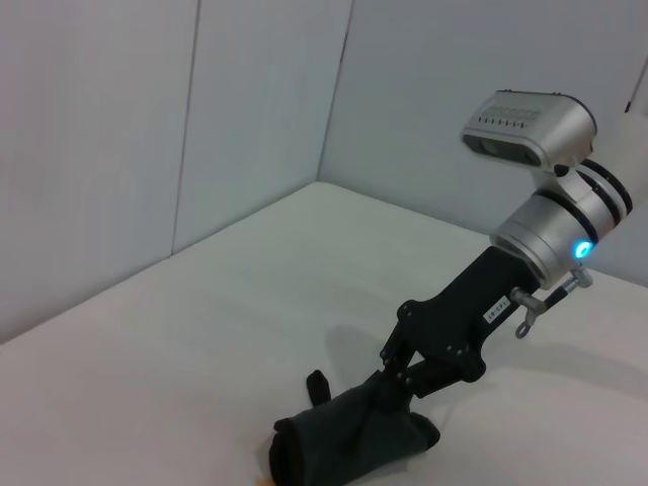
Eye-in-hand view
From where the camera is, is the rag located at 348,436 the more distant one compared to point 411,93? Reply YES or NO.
NO
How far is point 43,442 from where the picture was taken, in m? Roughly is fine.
0.40
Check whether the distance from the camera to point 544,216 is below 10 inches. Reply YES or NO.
NO
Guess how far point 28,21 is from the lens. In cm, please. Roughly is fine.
41
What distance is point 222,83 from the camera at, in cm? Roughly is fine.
64
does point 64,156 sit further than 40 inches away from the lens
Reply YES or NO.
NO
